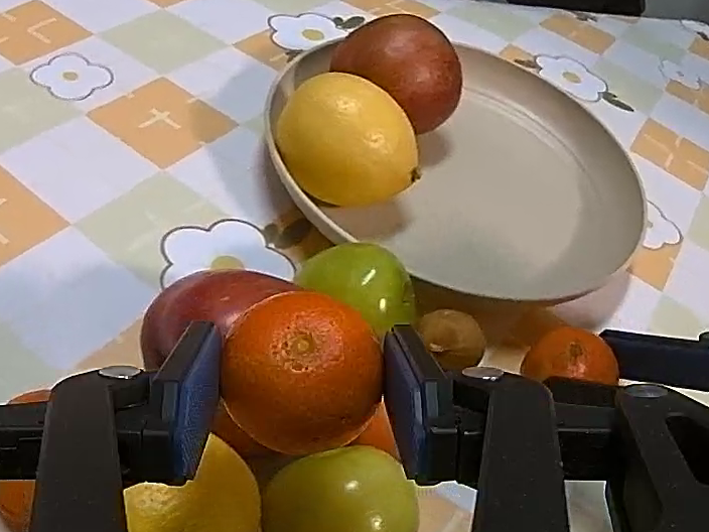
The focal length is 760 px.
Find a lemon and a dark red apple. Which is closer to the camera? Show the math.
Lemon: pixel (343, 138), depth ≈ 31.4 cm
Dark red apple: pixel (203, 297), depth ≈ 21.9 cm
Depths: 21.9 < 31.4
Answer: dark red apple
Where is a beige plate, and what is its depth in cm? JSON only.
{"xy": [523, 202], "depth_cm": 37.1}
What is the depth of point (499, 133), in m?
0.410
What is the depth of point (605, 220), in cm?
36.1
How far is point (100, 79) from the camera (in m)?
0.388
